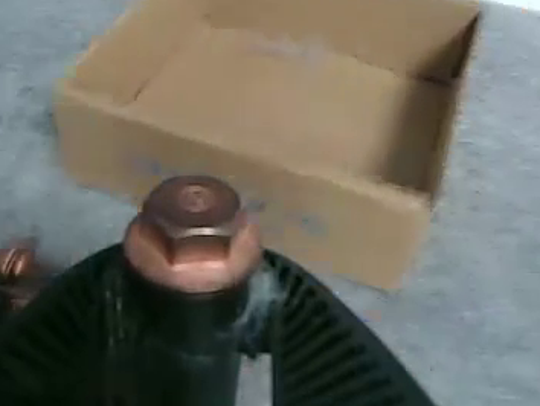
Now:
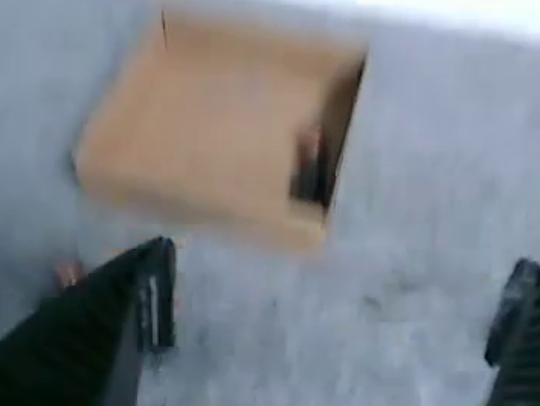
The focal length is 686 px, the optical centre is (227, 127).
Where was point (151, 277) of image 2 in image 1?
on the gripper
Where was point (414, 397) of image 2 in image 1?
out of view
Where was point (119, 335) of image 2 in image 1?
on the gripper
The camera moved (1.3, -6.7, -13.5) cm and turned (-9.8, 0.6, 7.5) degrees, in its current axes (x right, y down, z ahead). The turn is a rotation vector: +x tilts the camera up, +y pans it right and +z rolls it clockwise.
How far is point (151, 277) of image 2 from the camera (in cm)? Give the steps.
Same point in image 1: it moves with the camera, so can't triangulate
Estimated depth ~ 11.3 cm
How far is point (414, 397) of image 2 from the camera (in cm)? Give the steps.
Same point in image 1: out of view, so can't triangulate
Estimated depth ~ 34.6 cm
